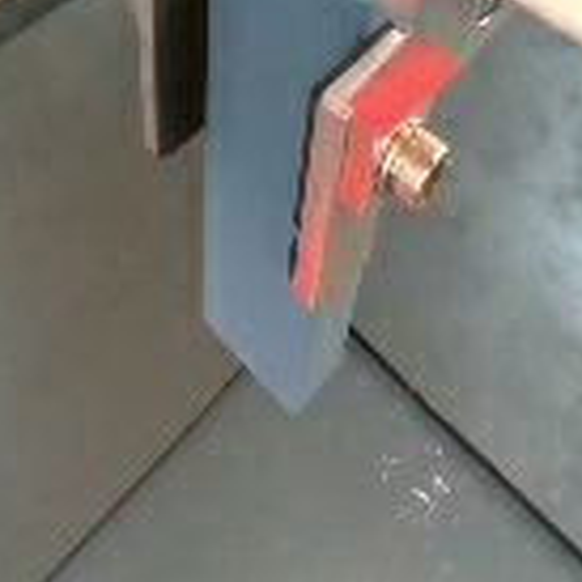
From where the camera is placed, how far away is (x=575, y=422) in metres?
0.43

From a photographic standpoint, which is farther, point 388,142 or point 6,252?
point 6,252

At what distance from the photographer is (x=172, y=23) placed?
0.14 metres

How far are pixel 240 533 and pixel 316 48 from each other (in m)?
0.32

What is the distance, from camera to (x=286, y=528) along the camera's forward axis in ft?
1.36

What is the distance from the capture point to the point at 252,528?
1.349 ft

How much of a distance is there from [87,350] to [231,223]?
23.6cm

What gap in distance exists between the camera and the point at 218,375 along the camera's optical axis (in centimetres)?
44.5

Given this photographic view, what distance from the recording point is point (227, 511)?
1.359 ft

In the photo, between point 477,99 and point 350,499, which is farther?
point 477,99

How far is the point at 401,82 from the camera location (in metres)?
0.12

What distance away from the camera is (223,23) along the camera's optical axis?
14.1 cm

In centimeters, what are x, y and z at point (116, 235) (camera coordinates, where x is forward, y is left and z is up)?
(39.2, 10.5, 2.5)

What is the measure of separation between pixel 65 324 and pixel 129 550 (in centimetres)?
11.0

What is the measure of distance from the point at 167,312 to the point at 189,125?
0.27 metres

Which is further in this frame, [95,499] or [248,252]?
[95,499]

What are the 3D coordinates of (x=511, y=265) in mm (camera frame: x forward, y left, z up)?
(447, -140, 12)

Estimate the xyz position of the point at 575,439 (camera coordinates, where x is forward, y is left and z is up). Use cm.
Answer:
(43.0, -17.4, -6.9)

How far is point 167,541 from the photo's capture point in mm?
399

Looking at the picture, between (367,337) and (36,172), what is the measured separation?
241 mm

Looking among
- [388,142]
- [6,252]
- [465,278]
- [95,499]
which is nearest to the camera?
[388,142]

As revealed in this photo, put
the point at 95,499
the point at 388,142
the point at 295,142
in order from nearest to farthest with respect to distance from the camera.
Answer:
the point at 388,142
the point at 295,142
the point at 95,499

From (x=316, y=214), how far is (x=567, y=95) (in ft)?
1.19
